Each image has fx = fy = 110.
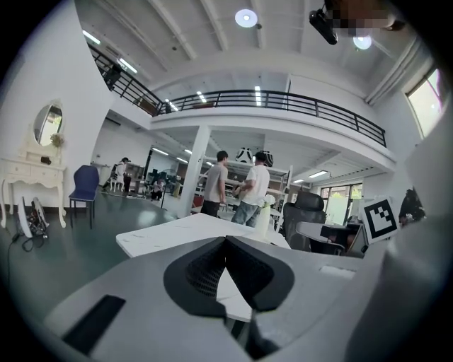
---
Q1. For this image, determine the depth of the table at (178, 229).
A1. Roughly 51 centimeters.

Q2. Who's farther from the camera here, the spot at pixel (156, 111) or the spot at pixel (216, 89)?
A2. The spot at pixel (216, 89).

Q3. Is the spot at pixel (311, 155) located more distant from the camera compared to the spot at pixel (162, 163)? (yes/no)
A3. No.

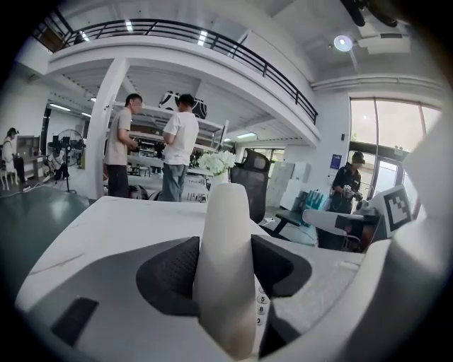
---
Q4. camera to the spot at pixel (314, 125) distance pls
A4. Roughly 236 centimeters.

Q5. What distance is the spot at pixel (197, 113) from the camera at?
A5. Roughly 156 centimeters.

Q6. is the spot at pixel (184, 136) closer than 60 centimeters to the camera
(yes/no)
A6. No.

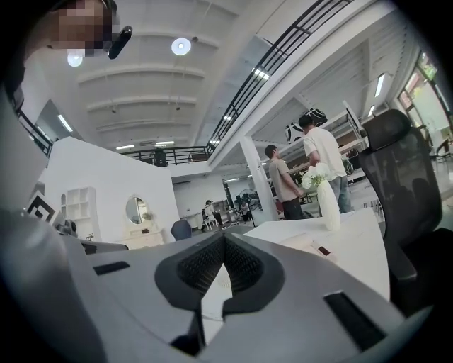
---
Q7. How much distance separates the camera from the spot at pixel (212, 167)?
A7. Roughly 446 centimeters.

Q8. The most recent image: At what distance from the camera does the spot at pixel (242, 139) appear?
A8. Roughly 257 centimeters.

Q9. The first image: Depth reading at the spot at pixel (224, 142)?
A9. Roughly 387 centimeters.

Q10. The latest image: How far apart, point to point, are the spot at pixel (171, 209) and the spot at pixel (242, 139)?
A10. Roughly 238 centimeters.

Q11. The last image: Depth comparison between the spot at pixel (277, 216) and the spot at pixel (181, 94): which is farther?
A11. The spot at pixel (181, 94).

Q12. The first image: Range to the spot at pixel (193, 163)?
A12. Roughly 238 centimeters.

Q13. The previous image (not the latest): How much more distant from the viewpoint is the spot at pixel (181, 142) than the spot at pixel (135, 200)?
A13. Roughly 65 centimeters.

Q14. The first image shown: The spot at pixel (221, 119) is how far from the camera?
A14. Roughly 228 centimeters.

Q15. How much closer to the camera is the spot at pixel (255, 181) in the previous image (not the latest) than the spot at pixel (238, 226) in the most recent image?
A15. 277 centimeters.

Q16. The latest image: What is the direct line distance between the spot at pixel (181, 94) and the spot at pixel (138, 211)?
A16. Roughly 548 centimeters.

